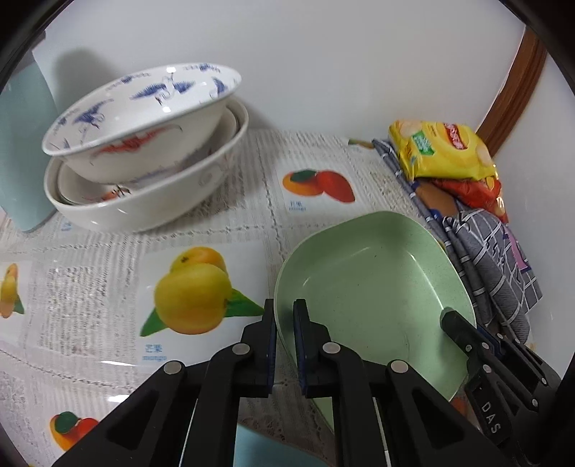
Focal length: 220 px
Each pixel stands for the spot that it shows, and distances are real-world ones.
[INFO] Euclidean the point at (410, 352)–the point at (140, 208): 0.21 m.
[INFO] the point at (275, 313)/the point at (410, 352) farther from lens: The point at (410, 352).
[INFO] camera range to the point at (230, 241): 0.17 m.
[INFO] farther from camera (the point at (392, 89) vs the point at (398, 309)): The point at (392, 89).
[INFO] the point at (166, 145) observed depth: 0.11 m.
